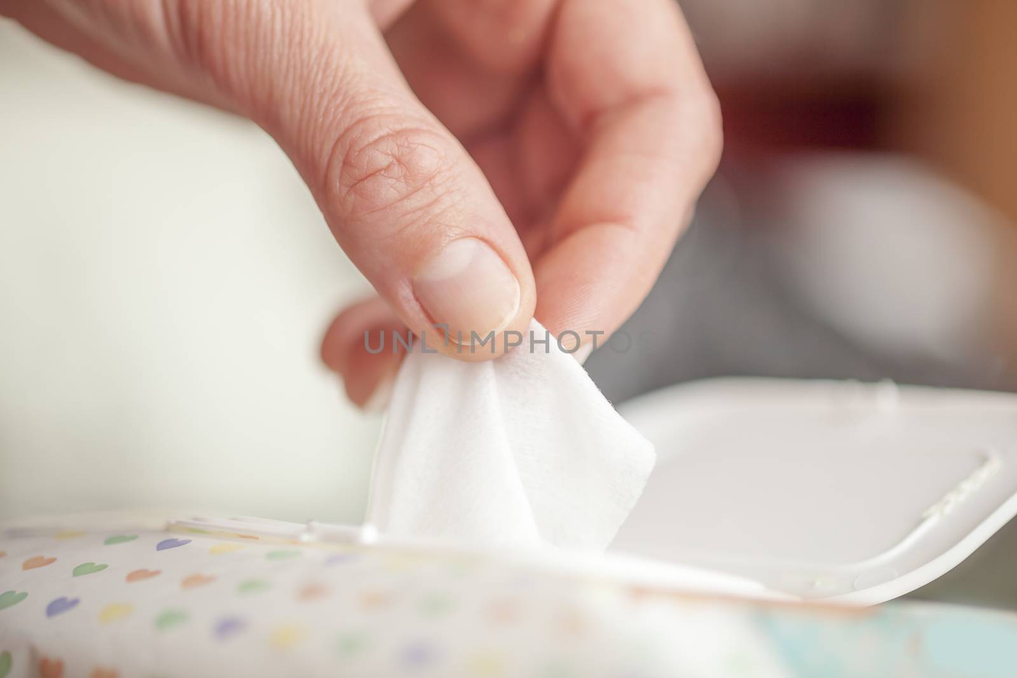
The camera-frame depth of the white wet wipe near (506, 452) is 5.8 in.
